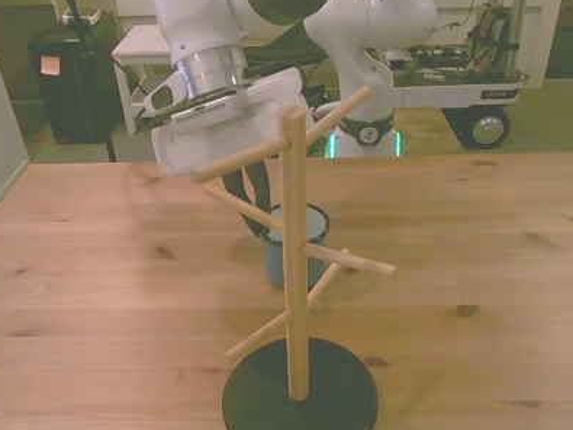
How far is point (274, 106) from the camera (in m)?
0.66
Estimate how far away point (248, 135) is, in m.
0.67
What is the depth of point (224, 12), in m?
0.66
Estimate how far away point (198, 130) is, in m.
0.69
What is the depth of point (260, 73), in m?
0.67
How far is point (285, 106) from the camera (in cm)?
65.3
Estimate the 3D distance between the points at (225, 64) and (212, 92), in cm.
3.5
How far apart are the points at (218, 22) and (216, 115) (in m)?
0.11
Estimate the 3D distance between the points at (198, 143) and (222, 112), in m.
0.05
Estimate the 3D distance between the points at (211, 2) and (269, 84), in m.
0.11
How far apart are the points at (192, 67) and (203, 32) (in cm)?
4.1
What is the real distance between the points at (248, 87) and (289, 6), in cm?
10.2
